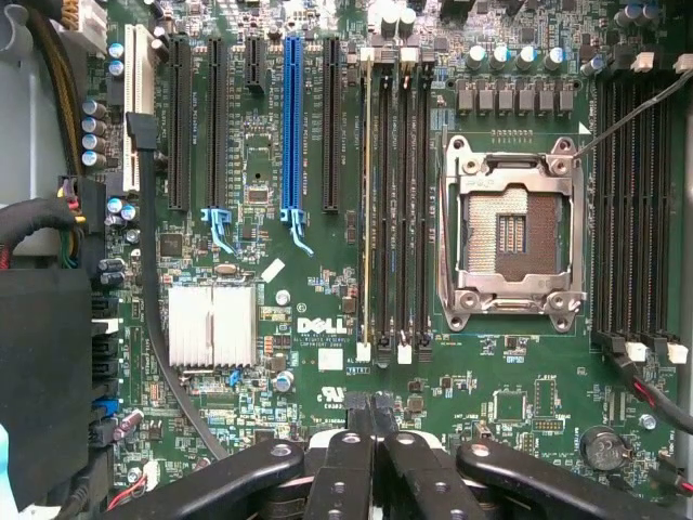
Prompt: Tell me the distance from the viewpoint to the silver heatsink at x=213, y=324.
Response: 22.3cm.

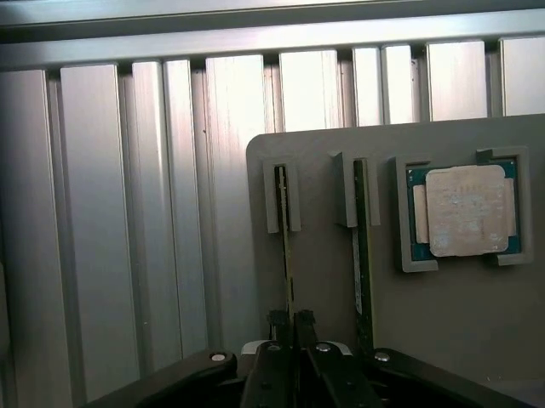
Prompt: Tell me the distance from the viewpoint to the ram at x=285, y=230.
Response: 15.0cm.

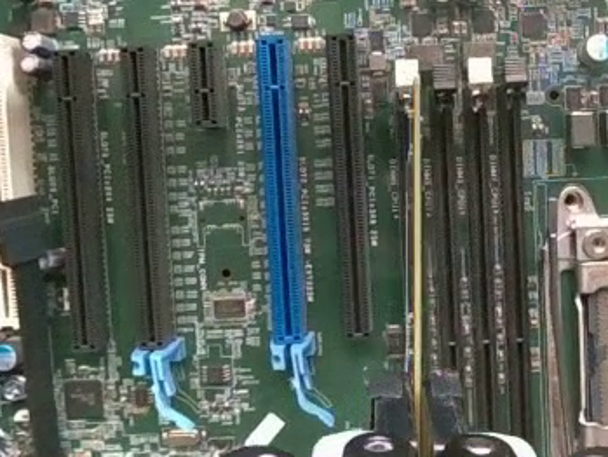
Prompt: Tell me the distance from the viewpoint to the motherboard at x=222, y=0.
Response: 20.7cm.

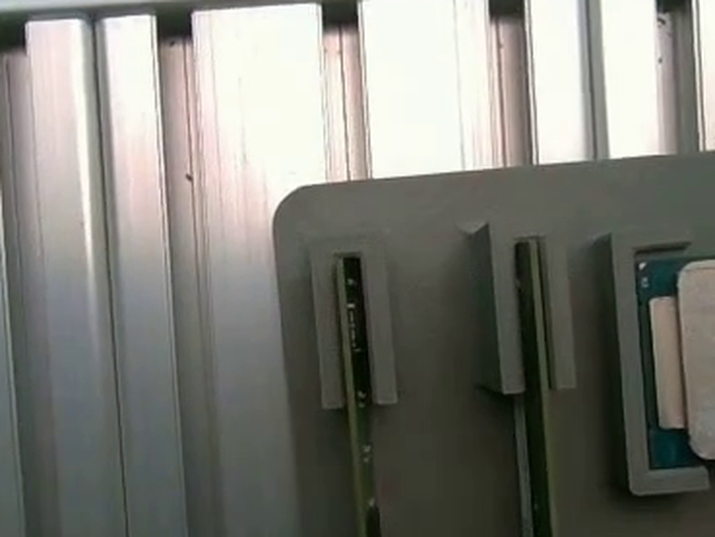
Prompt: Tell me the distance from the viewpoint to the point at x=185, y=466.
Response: 18.3cm.

